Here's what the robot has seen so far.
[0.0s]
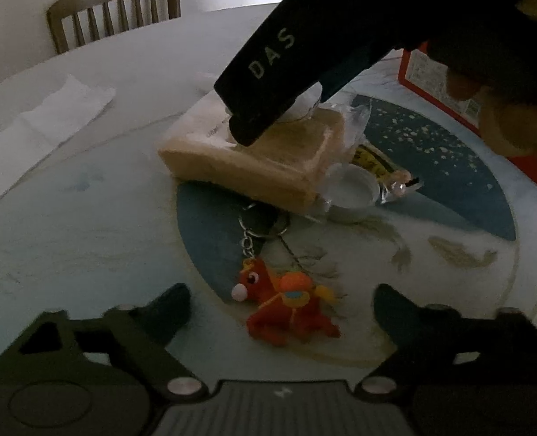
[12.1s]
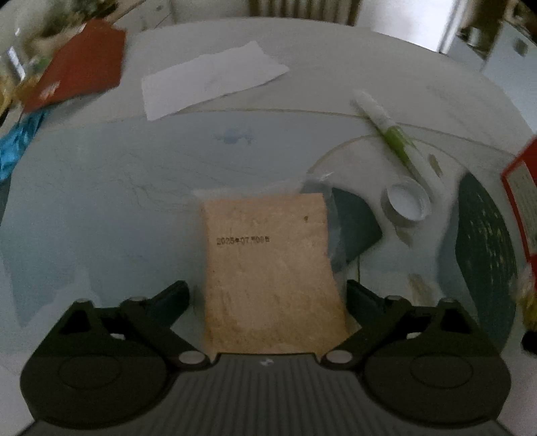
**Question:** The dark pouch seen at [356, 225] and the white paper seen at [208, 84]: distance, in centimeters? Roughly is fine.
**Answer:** 22 centimetres.

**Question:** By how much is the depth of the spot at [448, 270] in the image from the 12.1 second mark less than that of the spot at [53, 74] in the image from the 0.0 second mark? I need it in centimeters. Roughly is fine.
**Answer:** 19 centimetres.

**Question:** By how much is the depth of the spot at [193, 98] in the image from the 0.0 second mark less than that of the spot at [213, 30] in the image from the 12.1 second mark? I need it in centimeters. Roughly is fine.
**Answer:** 5 centimetres.

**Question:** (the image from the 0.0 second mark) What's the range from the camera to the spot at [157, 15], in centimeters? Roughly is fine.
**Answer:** 93 centimetres.

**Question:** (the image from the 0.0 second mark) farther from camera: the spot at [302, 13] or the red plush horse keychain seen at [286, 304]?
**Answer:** The red plush horse keychain seen at [286, 304].

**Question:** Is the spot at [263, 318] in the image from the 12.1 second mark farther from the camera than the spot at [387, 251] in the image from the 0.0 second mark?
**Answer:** No.

